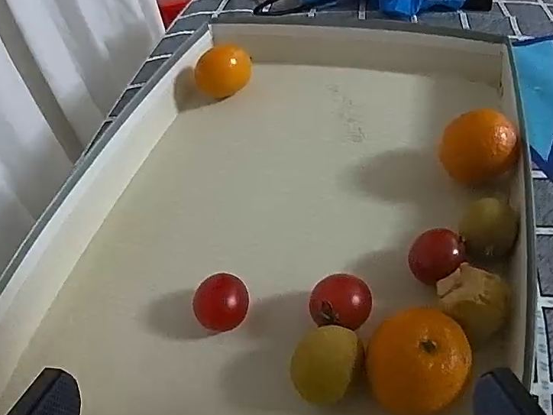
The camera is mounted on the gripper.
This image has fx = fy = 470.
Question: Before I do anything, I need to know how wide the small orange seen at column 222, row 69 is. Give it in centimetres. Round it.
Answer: 4

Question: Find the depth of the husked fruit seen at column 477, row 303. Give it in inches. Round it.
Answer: 6

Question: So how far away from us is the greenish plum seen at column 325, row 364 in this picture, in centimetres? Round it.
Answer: 15

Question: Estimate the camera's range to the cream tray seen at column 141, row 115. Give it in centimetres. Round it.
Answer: 26

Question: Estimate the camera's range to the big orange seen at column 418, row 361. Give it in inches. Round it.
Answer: 5

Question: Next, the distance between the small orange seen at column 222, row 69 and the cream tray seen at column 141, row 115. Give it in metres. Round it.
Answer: 0.06

